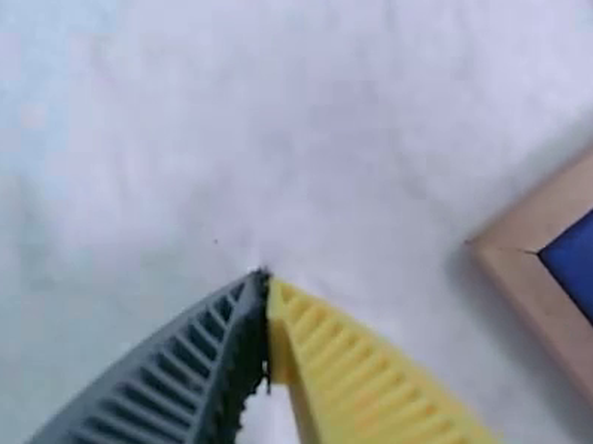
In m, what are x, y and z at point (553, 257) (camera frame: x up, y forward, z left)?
(-0.007, 0.143, -0.054)

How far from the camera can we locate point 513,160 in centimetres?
14.4

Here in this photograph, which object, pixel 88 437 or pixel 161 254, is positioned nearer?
pixel 88 437

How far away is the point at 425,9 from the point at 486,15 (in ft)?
0.04

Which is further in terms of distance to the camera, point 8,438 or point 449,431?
point 8,438

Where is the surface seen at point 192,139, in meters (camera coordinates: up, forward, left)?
(0.019, 0.150, 0.023)

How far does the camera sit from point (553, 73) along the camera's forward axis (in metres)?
0.14

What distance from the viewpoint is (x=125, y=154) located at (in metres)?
0.15

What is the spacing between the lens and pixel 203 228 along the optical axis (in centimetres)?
14.9

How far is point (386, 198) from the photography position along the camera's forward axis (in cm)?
14.6

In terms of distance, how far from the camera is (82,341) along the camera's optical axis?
0.15 meters

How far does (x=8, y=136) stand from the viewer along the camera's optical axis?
0.504 feet

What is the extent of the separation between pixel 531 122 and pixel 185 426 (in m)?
0.10

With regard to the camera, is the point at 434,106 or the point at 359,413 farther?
the point at 434,106

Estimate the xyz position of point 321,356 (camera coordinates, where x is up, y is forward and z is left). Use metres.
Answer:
(-0.022, 0.109, -0.004)

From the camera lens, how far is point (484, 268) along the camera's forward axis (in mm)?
144

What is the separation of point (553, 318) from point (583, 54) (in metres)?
0.06

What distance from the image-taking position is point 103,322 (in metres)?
0.15

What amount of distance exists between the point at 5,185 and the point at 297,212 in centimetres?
6.6

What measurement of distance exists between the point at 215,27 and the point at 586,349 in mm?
106

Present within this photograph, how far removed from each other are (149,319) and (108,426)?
5.7cm
